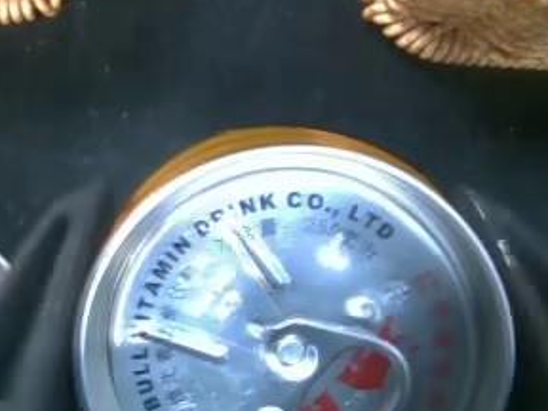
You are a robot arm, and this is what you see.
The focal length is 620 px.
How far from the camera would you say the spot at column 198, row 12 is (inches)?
6.6 inches

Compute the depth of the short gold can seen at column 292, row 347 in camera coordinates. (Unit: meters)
0.093 meters

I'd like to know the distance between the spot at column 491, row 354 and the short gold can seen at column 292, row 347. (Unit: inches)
1.2 inches

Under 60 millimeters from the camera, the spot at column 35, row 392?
No

